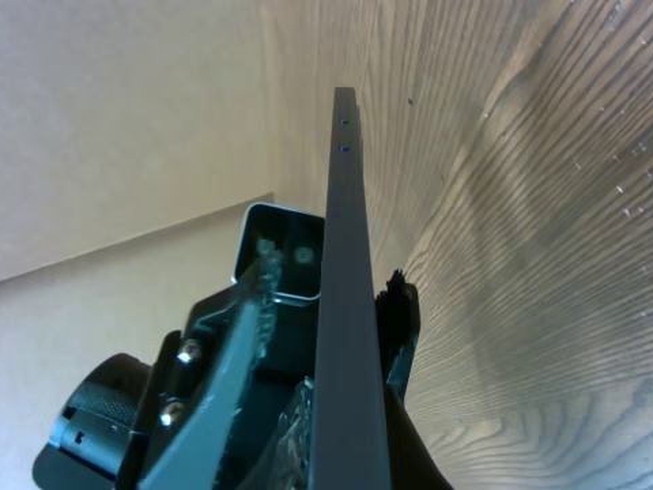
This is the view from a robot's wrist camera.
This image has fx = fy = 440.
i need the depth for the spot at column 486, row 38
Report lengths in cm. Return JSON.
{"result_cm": 22.4}

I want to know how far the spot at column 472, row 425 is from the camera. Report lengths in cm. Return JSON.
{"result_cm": 43.3}

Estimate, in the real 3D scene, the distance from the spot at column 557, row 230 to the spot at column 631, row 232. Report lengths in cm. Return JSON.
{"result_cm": 4.4}

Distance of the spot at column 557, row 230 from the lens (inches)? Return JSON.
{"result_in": 9.1}

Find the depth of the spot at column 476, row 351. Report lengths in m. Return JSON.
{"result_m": 0.367}

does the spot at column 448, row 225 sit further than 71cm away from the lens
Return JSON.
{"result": false}

